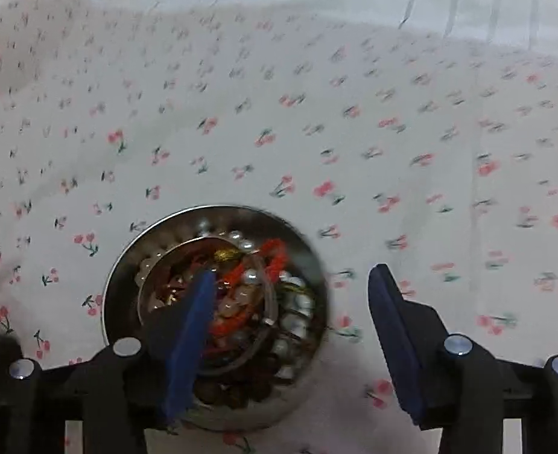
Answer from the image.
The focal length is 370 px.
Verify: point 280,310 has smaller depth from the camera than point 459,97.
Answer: Yes
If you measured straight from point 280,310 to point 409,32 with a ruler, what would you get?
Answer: 344 mm
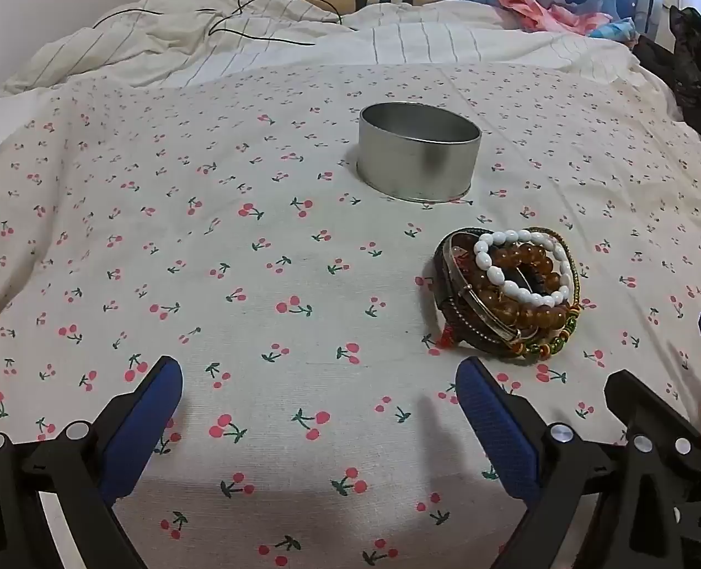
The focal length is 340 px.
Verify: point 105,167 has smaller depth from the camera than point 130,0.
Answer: Yes
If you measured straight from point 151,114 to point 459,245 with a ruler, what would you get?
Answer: 457 mm
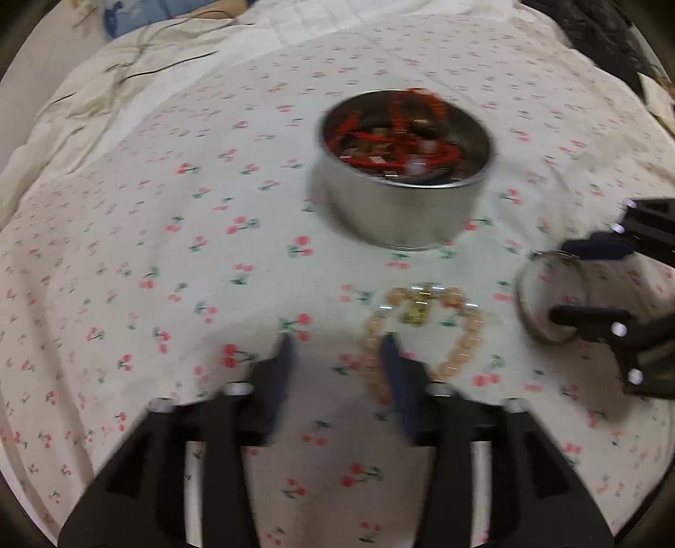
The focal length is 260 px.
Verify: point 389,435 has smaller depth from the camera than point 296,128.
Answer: Yes
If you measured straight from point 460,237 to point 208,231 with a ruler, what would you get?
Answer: 154 mm
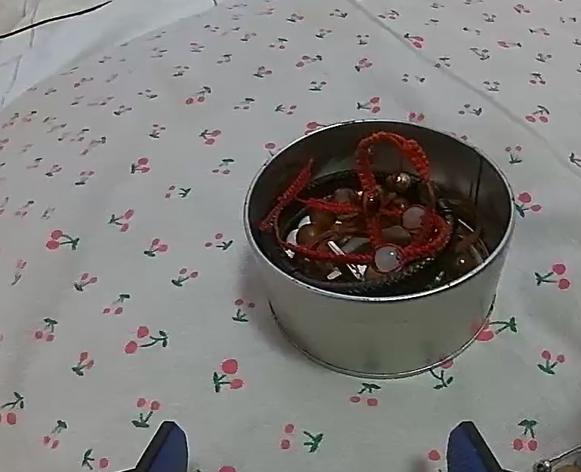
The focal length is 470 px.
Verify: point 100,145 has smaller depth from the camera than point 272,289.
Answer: No
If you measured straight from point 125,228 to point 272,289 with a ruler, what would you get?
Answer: 111 mm
